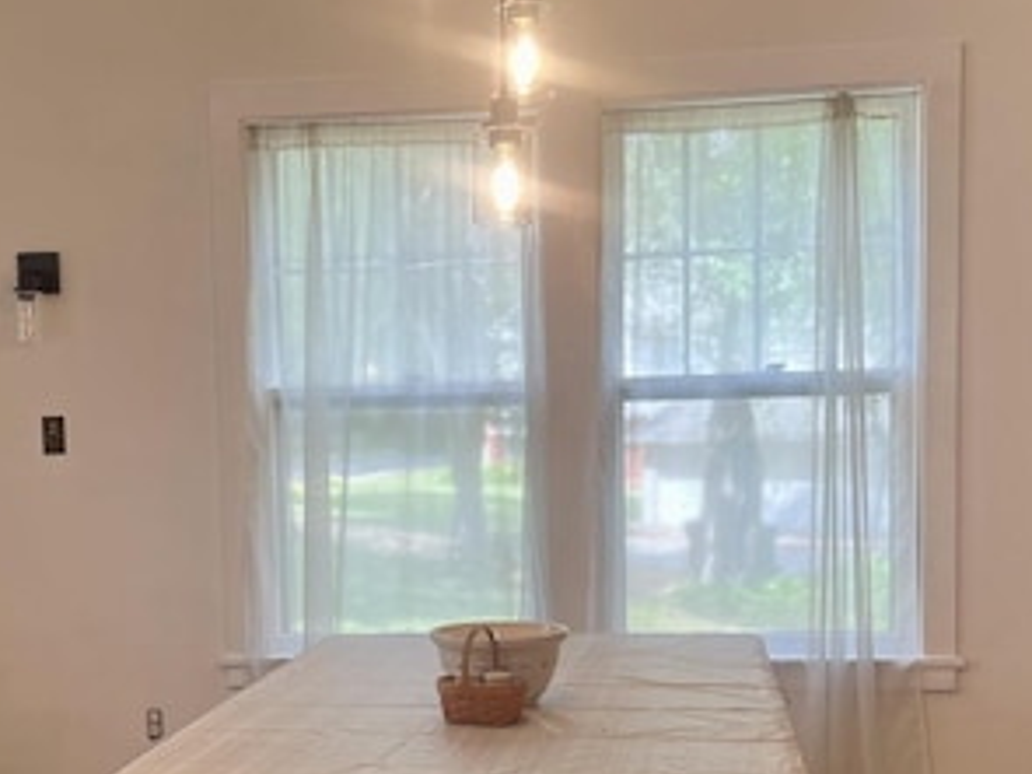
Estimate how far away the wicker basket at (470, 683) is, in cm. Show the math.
Endpoints: (481, 624), (481, 728)
Actual size ≈ 17.6 cm
Apparent size = 728 - 624 = 104 px
Focal length ≈ 1450 px
Depth = focal length · actual size / apparent size = 1450 · 17.6 / 104 = 245.4 cm
